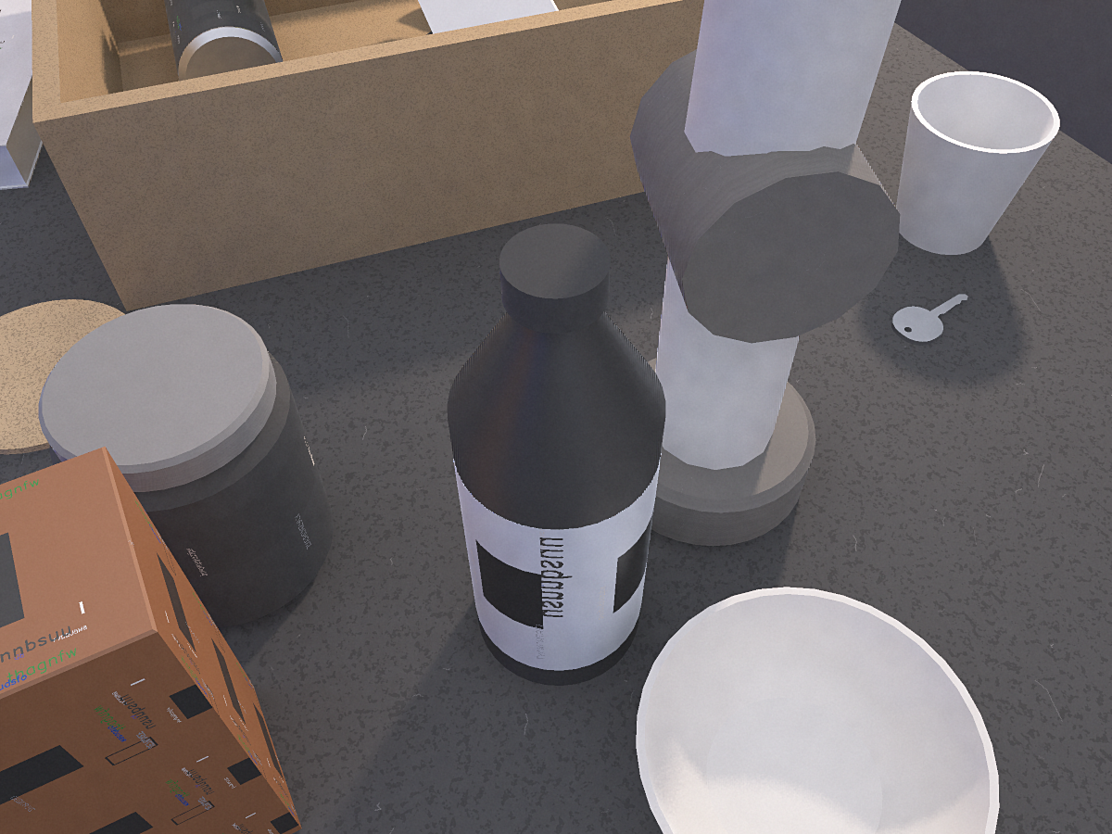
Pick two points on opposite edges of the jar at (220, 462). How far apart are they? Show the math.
Physical size ≈ 13.2 cm
Opposite edges: (89, 333), (322, 563)
Size in the image = √((322 − 89)² + (563 − 333)²) = 327 px
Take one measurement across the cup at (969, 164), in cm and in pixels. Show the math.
Physical size ≈ 7.0 cm
Opposite edges: (908, 123), (1015, 195)
Size in the image = √((1015 − 908)² + (195 − 123)²) = 129 px
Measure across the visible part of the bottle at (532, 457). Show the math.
Physical size ≈ 6.5 cm
Opposite edges: (455, 469), (662, 439)
Size in the image = √((662 − 455)² + (469 − 439)²) = 209 px
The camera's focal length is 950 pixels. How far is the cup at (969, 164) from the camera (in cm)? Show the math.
Depth = focal length × physical size ÷ size in the image = 950 × 7.0 ÷ 129 = 51.6 cm
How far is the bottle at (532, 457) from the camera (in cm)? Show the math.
Depth = focal length × physical size ÷ size in the image = 950 × 6.5 ÷ 209 = 29.5 cm
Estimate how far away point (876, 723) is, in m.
0.368
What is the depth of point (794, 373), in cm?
49.5
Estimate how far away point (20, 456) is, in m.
0.465
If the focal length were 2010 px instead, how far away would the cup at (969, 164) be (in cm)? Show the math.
Depth = focal length × physical size ÷ size in the image = 2010 × 7.0 ÷ 129 = 109.1 cm
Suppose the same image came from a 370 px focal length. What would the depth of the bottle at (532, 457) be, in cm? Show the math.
Depth = focal length × physical size ÷ size in the image = 370 × 6.5 ÷ 209 = 11.5 cm
